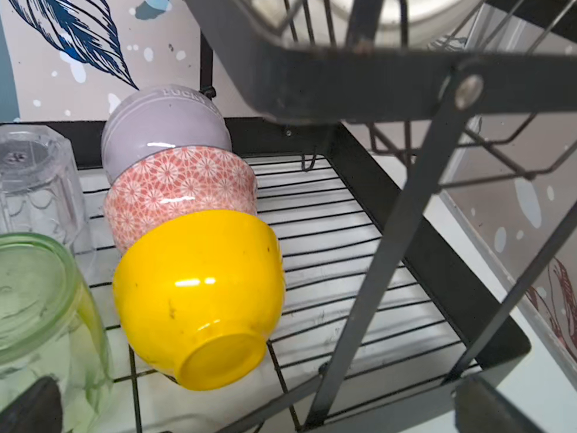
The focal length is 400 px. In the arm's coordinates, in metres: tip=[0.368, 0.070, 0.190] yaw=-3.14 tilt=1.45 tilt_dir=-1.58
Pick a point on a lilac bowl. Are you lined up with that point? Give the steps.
Lilac bowl: pixel (161, 127)
Where the gripper would land if lowered vertically: below the picture
Gap right in the picture ≈ -0.067 m
Gap up in the picture ≈ 0.222 m
Picture right, in the arm's axes = (cos(yaw), sin(yaw)) = (cos(-3.14), sin(-3.14)) = (-1.000, -0.002)
Picture up, in the arm's axes = (-sin(yaw), cos(yaw)) = (0.002, -1.000)
Move = gap right × picture right + gap up × picture up = -0.067 × (-1.000, -0.002) + 0.222 × (0.002, -1.000) = (0.067, -0.222) m
Goal = tip + move = (0.368, 0.070) + (0.067, -0.222) = (0.435, -0.152) m
Length of the move = √(0.067² + (-0.222)²) = 0.232 m
Lined up (within 0.02 m)? 0.232 ≥ 0.02, so no
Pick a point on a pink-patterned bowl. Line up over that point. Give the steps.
Pink-patterned bowl: pixel (180, 188)
Where the gripper would land if lowered vertically: below the picture
Gap right in the picture ≈ -0.042 m
Gap up in the picture ≈ 0.156 m
Picture right, in the arm's axes = (cos(yaw), sin(yaw)) = (cos(-3.14), sin(-3.14)) = (-1.000, -0.002)
Picture up, in the arm's axes = (-sin(yaw), cos(yaw)) = (0.002, -1.000)
Move = gap right × picture right + gap up × picture up = -0.042 × (-1.000, -0.002) + 0.156 × (0.002, -1.000) = (0.042, -0.156) m
Goal = tip + move = (0.368, 0.070) + (0.042, -0.156) = (0.410, -0.086) m
Length of the move = √(0.042² + (-0.156)²) = 0.162 m
Lined up before the move (within 0.02 m)? 0.162 ≥ 0.02, so no
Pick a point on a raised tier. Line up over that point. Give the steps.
Raised tier: pixel (369, 83)
Where the gripper would land if lowered vertically: below the picture
Gap right in the picture ≈ 0.019 m
Gap up in the picture ≈ 0.038 m
Picture right, in the arm's axes = (cos(yaw), sin(yaw)) = (cos(-3.14), sin(-3.14)) = (-1.000, -0.002)
Picture up, in the arm's axes = (-sin(yaw), cos(yaw)) = (0.002, -1.000)
Move = gap right × picture right + gap up × picture up = 0.019 × (-1.000, -0.002) + 0.038 × (0.002, -1.000) = (-0.019, -0.038) m
Goal = tip + move = (0.368, 0.070) + (-0.019, -0.038) = (0.349, 0.032) m
Length of the move = √((-0.019)² + (-0.038)²) = 0.042 m
Lined up before the move (within 0.02 m)? 0.042 ≥ 0.02, so no
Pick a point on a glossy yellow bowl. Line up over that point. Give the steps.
Glossy yellow bowl: pixel (198, 298)
Where the gripper would land if lowered vertically: below the picture
Gap right in the picture ≈ -0.021 m
Gap up in the picture ≈ 0.088 m
Picture right, in the arm's axes = (cos(yaw), sin(yaw)) = (cos(-3.14), sin(-3.14)) = (-1.000, -0.002)
Picture up, in the arm's axes = (-sin(yaw), cos(yaw)) = (0.002, -1.000)
Move = gap right × picture right + gap up × picture up = -0.021 × (-1.000, -0.002) + 0.088 × (0.002, -1.000) = (0.021, -0.088) m
Goal = tip + move = (0.368, 0.070) + (0.021, -0.088) = (0.389, -0.018) m
Length of the move = √(0.021² + (-0.088)²) = 0.090 m
Lined up before the move (within 0.02 m)? 0.090 ≥ 0.02, so no
